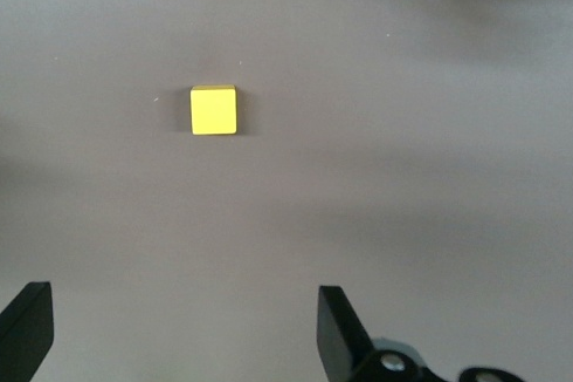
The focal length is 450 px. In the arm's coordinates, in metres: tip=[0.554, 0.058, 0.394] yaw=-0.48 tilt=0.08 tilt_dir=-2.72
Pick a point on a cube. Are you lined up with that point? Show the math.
Cube: pixel (214, 110)
Going straight down, the gripper lands at: (222, 128)
Error right in the picture ≈ -0.008 m
Error up in the picture ≈ 0.020 m
Picture right, in the arm's axes = (cos(yaw), sin(yaw)) = (cos(-0.48), sin(-0.48)) = (0.887, -0.462)
Picture up, in the arm's axes = (-sin(yaw), cos(yaw)) = (0.462, 0.887)
Move = error right × picture right + error up × picture up = -0.008 × (0.887, -0.462) + 0.020 × (0.462, 0.887) = (0.002, 0.021) m
New position = tip + move = (0.554, 0.058) + (0.002, 0.021) = (0.556, 0.079) m
Length of the move = √(0.002² + 0.021²) = 0.021 m
Lined up (within 0.02 m)? 0.021 ≥ 0.02, so no
